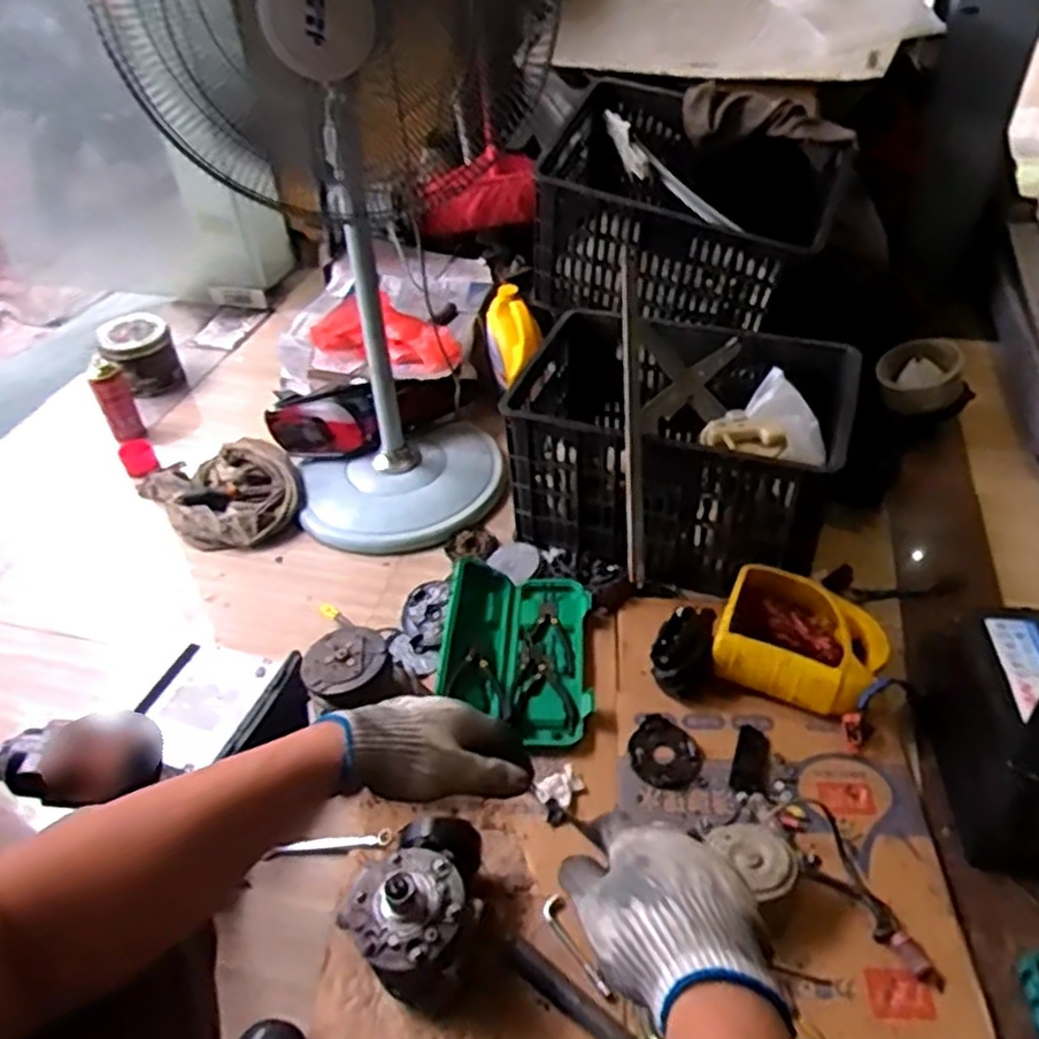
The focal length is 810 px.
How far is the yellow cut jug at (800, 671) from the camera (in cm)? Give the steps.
Edge pixels: (722, 609), (883, 669)
True size ≈ 23.8 cm
Size in pixels = √((883 - 722)² + (669 - 609)²) = 172 px
Depth = focal length · true size / size in pixels = 810 · 23.8 / 172 = 112.1 cm
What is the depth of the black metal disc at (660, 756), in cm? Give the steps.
Edge pixels: (627, 752), (702, 753)
True size ≈ 10.0 cm
Size in pixels = √((702 - 627)² + (753 - 752)²) = 75 px
Depth = focal length · true size / size in pixels = 810 · 10.0 / 75 = 108.0 cm
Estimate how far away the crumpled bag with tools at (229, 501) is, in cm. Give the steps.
Edge pixels: (137, 489), (302, 490)
True size ≈ 30.4 cm
Size in pixels = √((302 - 137)² + (490 - 489)²) = 165 px
Depth = focal length · true size / size in pixels = 810 · 30.4 / 165 = 149.2 cm
